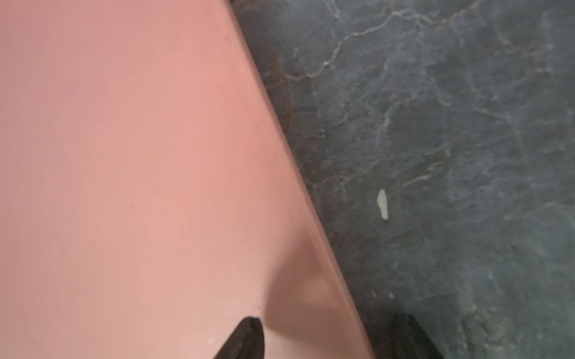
So how far away from us is the tray near (70,150) in this picture? Report lengths in centimeters.
about 11.8 centimetres
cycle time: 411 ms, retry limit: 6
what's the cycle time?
411 ms
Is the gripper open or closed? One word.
Open
what depth is the point at (42,227) at
Report lengths in centimeters.
about 12.7 centimetres
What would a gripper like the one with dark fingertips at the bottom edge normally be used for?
Grasping and moving objects
The point at (42,325) is how far from the camera? Report lengths in centimeters.
about 13.5 centimetres
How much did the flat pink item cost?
Can't tell from the photo
How long would a straight line from the point at (379,2) to the tray near (70,150) be? Report lengths in centimeters.
about 11.7 centimetres
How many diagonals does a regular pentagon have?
A regular pentagon has five diagonals.
